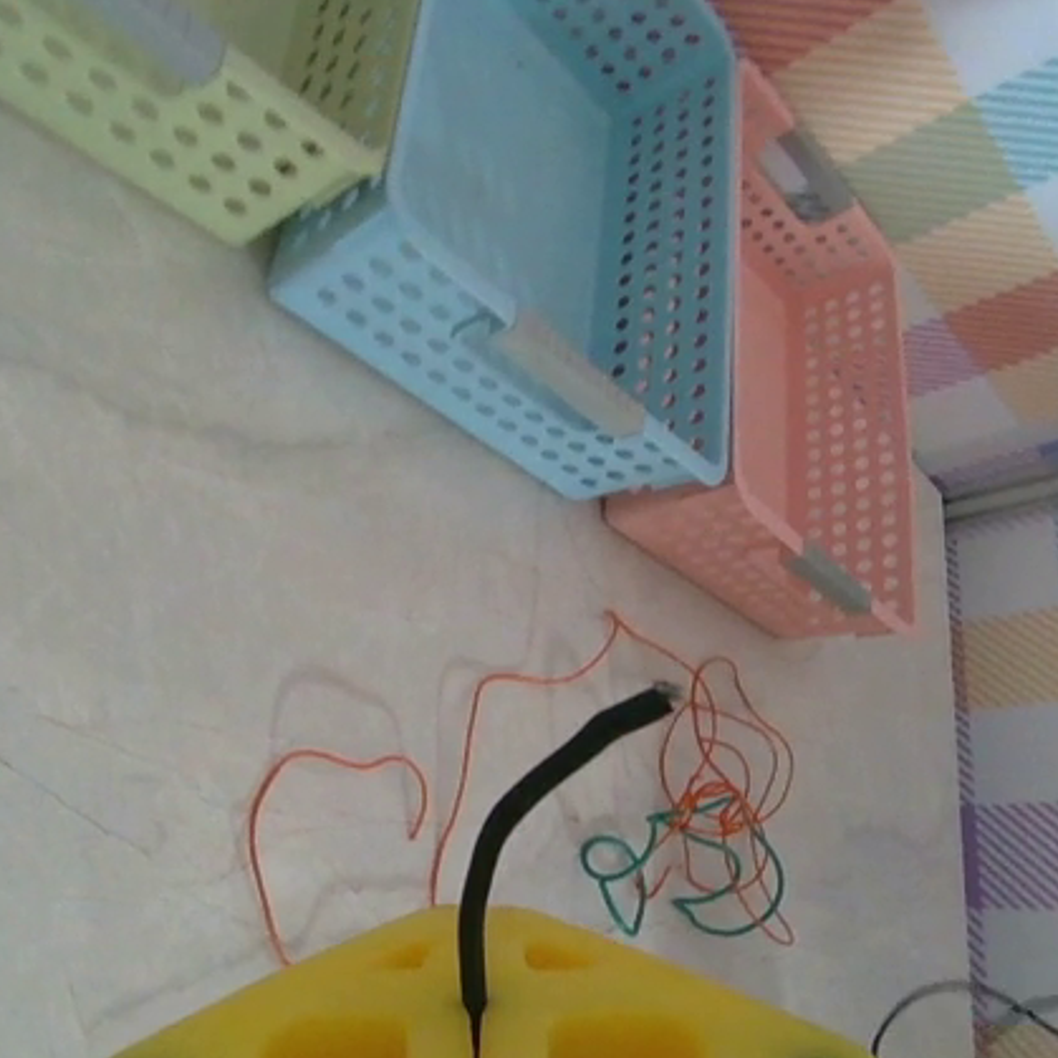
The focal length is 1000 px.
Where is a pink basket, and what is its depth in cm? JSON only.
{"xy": [799, 544], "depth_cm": 48.4}
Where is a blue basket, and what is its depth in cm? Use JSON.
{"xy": [536, 263], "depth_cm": 51.1}
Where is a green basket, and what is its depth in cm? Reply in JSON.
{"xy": [238, 94], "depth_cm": 29.2}
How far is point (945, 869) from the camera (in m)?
0.753
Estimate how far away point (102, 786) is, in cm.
29.8
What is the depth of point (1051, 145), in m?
0.618
